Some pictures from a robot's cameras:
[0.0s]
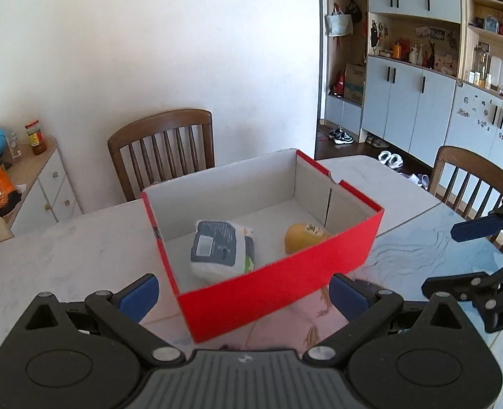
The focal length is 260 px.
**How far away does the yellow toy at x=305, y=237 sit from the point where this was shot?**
About 37.6 centimeters.

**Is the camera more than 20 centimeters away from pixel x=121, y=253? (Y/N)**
Y.

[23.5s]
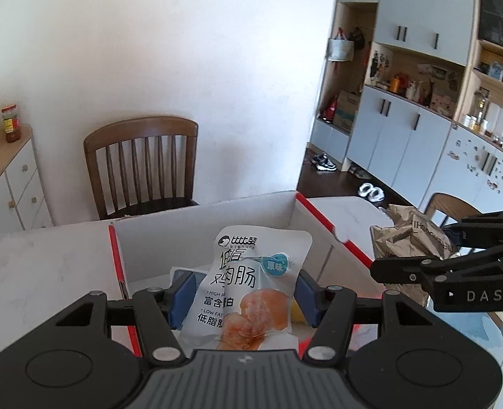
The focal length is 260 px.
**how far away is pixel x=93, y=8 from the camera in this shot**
Somewhere near 61.5 centimeters.

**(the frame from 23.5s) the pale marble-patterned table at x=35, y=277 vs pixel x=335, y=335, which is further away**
The pale marble-patterned table at x=35, y=277 lies farther out.

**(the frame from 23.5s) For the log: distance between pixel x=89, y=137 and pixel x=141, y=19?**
It comes to 47.2 centimeters.

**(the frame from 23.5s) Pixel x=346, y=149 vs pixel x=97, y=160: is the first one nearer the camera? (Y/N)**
N.

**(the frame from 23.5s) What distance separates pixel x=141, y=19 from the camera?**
72.7 centimeters from the camera.

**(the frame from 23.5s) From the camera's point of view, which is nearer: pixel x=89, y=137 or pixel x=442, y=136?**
Should be pixel x=89, y=137.

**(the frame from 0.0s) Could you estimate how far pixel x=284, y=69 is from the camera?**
About 115.1 centimeters.

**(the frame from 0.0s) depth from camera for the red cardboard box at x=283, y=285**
Roughly 29.0 centimeters from the viewpoint.

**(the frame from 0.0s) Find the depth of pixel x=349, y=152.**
Around 251.2 centimeters.

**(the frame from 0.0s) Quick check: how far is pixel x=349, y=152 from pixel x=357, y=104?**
I'd say 56.2 centimeters.

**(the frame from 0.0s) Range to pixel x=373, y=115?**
The camera is 235.3 centimeters from pixel x=373, y=115.

